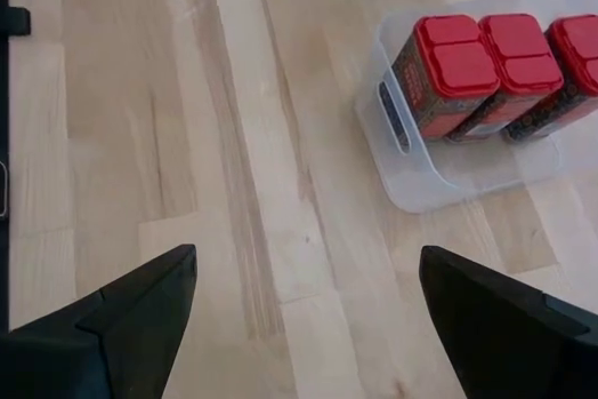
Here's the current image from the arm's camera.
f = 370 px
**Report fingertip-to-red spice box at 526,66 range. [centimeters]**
24.0 cm

